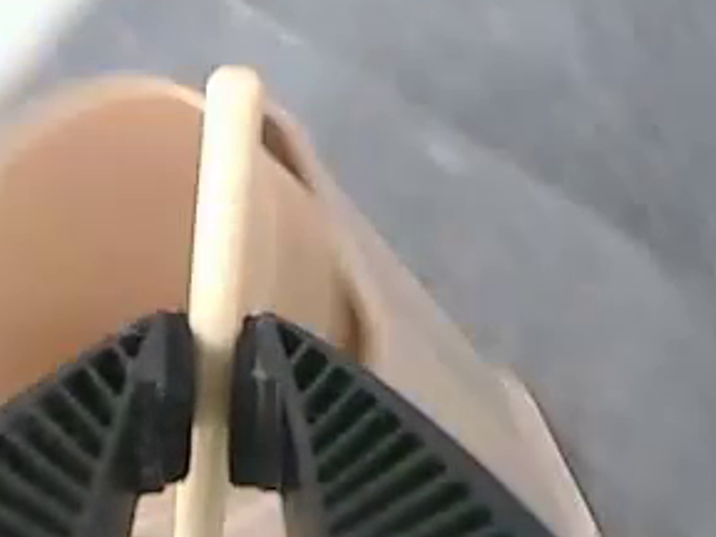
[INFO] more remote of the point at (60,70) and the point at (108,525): the point at (60,70)
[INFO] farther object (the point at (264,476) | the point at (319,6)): the point at (319,6)
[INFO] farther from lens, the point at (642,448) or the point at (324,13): the point at (324,13)
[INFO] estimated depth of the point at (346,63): 418 mm
